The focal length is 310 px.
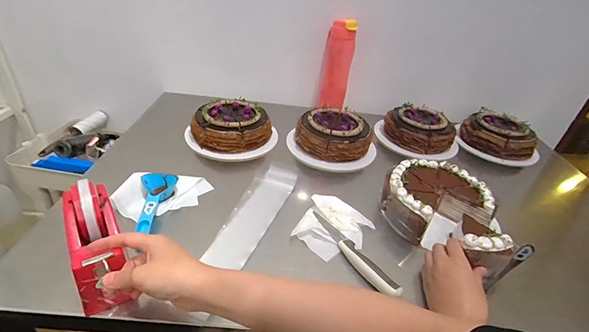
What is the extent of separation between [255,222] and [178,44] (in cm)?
72.4

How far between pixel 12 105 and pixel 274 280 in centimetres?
105.9

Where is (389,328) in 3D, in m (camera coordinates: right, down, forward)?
(0.090, 0.154, 0.297)

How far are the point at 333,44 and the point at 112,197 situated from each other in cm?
59.7

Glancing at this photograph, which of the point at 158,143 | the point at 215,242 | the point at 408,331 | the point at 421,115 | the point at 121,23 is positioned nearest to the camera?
the point at 408,331

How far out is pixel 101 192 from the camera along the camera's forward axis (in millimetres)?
437

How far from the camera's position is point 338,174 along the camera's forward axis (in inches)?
26.51

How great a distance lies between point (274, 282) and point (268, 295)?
14mm

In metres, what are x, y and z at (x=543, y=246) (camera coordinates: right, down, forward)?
(1.020, 0.331, 1.287)

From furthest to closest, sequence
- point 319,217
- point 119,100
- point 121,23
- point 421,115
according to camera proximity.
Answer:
point 119,100 > point 121,23 > point 421,115 > point 319,217

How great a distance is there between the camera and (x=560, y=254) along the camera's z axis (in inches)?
50.01

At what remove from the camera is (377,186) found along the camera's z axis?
0.68m

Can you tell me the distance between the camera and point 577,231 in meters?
1.21

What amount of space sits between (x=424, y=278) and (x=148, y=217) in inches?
16.54

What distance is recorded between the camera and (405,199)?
51.9 centimetres

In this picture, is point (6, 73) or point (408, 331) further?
point (6, 73)

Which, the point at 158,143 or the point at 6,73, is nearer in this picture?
the point at 158,143

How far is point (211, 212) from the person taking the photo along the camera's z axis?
543mm

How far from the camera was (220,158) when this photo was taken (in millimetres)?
678

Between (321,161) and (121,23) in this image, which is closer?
(321,161)

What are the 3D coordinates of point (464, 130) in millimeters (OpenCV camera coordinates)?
(451, -95, 833)

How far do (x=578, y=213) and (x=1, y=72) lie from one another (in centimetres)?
194.9

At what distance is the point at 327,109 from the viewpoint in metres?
0.77
